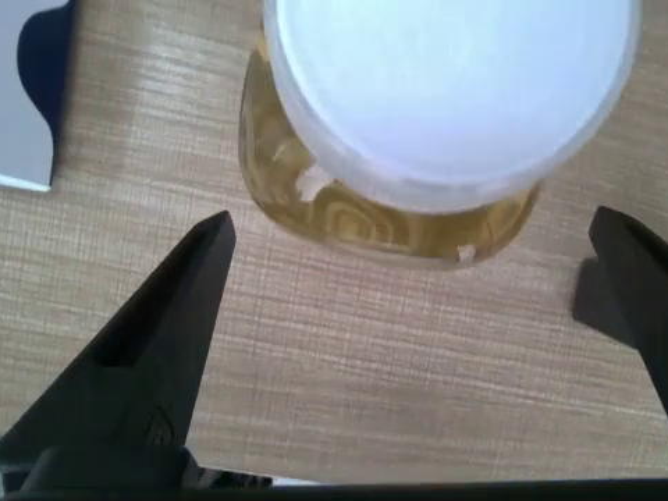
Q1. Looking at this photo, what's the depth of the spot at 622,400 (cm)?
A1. It's about 22.4cm away.

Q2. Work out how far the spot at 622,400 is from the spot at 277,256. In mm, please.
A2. They're about 193mm apart.

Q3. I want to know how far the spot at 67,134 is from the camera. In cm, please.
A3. I'd say 22.0cm.

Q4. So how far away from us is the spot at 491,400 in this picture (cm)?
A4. I'd say 22.4cm.

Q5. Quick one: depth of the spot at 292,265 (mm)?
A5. It's roughly 221mm from the lens.

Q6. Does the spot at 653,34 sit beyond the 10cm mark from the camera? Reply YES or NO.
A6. YES.

